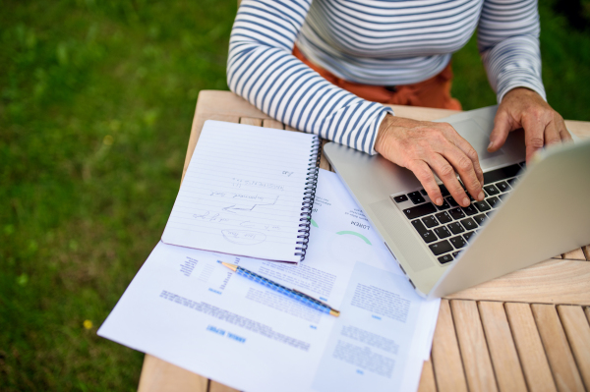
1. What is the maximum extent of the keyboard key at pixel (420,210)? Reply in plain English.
Measured along its longest side, the keyboard key at pixel (420,210) is about 1.5 inches.
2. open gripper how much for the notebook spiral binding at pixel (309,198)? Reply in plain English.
Measured across, the notebook spiral binding at pixel (309,198) comes to 0.5 inches.
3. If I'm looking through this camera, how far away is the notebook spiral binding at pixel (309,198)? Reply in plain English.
Relative to the camera, the notebook spiral binding at pixel (309,198) sits at a depth of 22.8 inches.
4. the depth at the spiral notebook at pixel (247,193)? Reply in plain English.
Judging by eye, the spiral notebook at pixel (247,193) is 22.8 inches from the camera.
